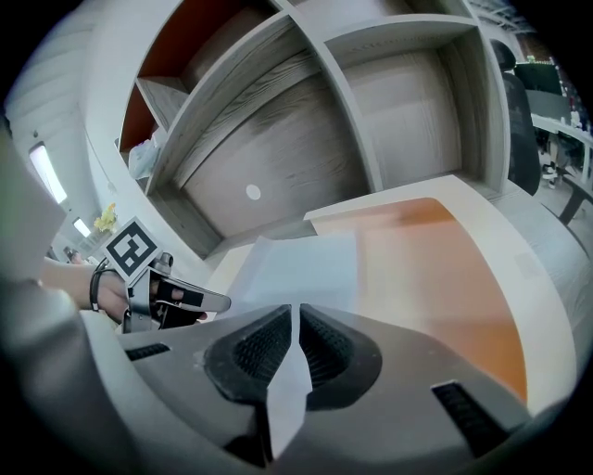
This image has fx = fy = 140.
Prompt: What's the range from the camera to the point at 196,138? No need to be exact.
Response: 0.29m.

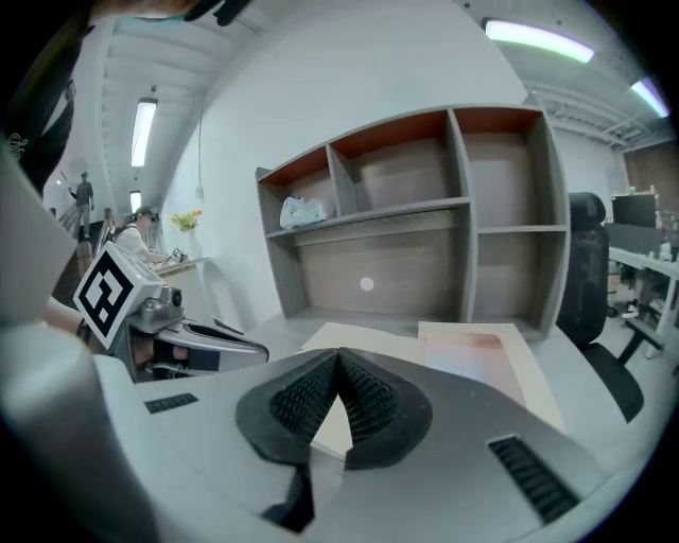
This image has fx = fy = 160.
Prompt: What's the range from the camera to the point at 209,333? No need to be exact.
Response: 0.14m.

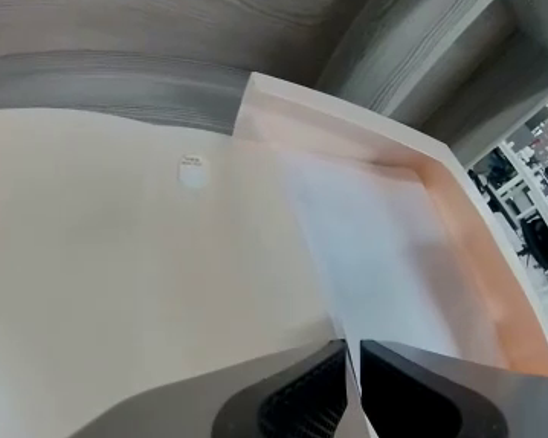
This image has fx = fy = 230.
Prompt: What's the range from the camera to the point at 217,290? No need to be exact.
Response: 0.12m.

